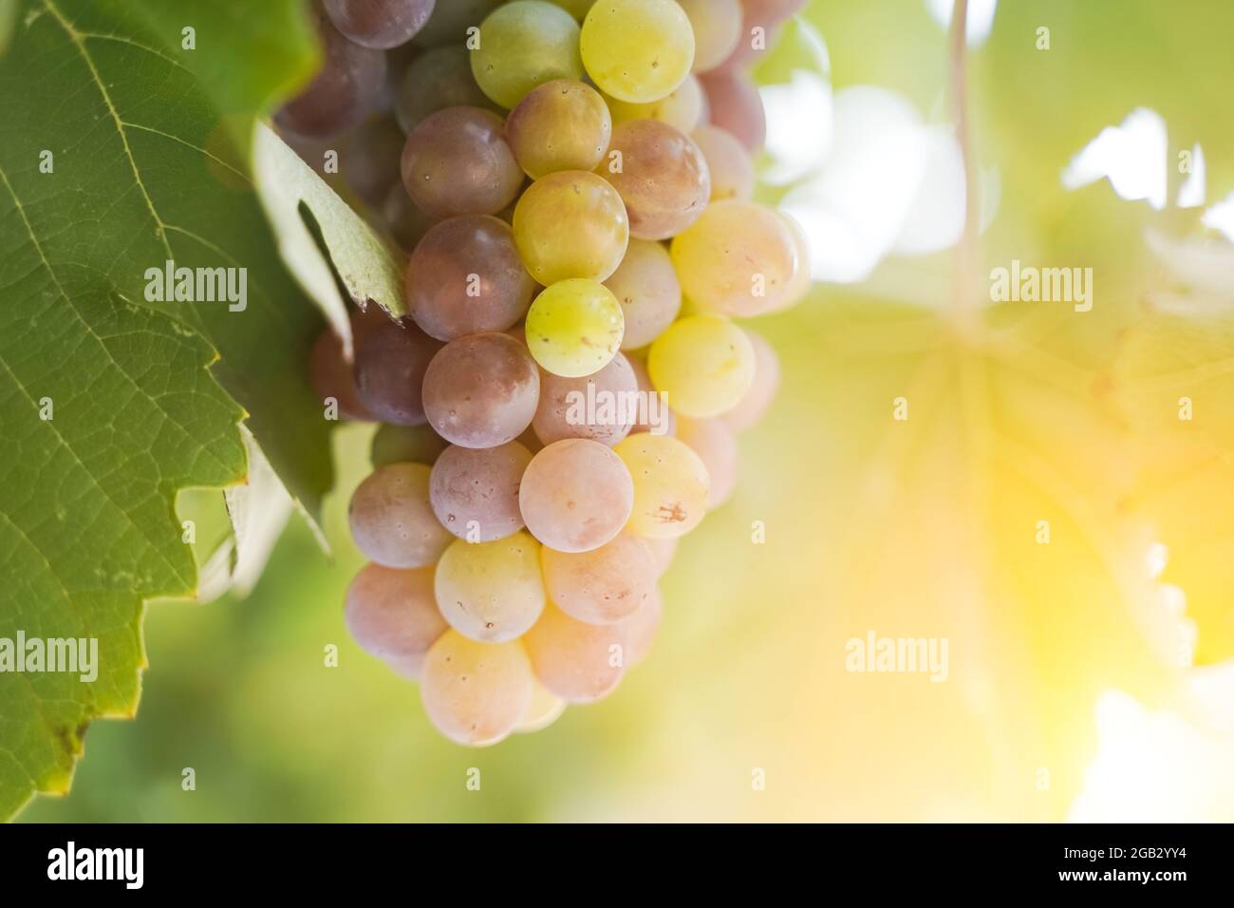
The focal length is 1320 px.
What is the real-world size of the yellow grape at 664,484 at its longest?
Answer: 14mm or so.
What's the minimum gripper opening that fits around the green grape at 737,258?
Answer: The green grape at 737,258: about 17mm.
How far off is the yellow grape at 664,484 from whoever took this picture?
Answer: It's about 170mm away.
